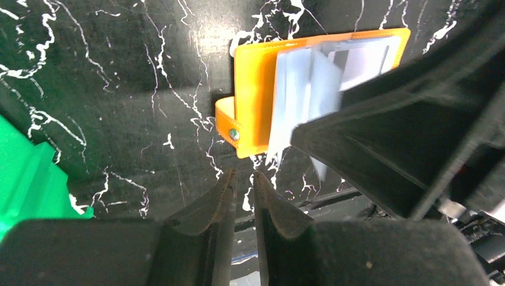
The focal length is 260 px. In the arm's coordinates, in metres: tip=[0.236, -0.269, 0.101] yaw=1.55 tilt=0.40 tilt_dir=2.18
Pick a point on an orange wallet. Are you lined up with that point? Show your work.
Orange wallet: at (242, 109)
Going straight down, the gripper lands at: (215, 117)
Offset right in the picture ≈ 0.024 m
Offset up in the picture ≈ -0.002 m
Picture right, in the arm's axes = (cos(yaw), sin(yaw)) = (cos(1.55), sin(1.55)) = (0.021, 1.000)
Picture up, in the arm's axes = (-sin(yaw), cos(yaw)) = (-1.000, 0.021)
Move = offset right · picture right + offset up · picture up = 0.024 · (0.021, 1.000) + (-0.002) · (-1.000, 0.021) = (0.003, 0.024) m
Target = tip + move = (0.236, -0.269) + (0.003, 0.024) = (0.239, -0.245) m
Length of the move = √(0.003² + 0.024²) = 0.024 m
Lined up (within 0.02 m)? 0.024 ≥ 0.02, so no
